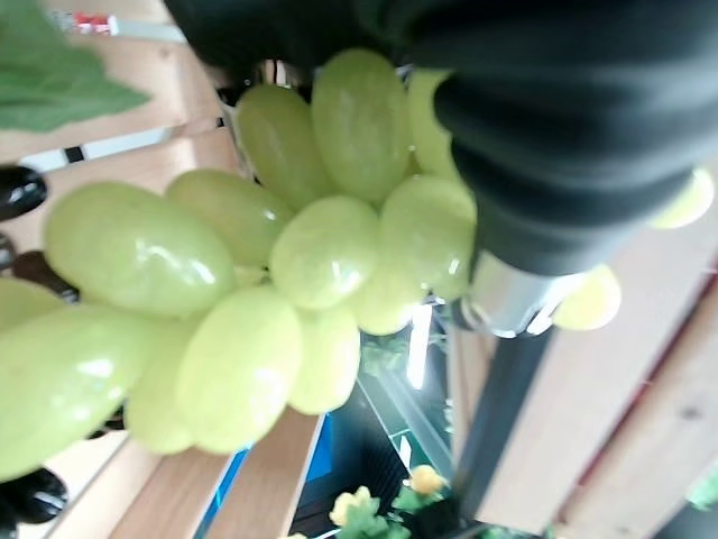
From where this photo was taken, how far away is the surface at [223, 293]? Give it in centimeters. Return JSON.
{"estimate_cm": 8.2}

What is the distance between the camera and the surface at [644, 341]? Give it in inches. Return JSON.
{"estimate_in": 7.2}

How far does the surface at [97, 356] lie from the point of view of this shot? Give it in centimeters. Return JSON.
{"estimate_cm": 7.0}

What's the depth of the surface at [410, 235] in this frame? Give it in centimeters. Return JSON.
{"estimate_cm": 8.5}

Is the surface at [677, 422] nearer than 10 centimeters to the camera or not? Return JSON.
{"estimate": false}

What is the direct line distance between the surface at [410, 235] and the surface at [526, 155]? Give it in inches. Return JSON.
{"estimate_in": 1.4}

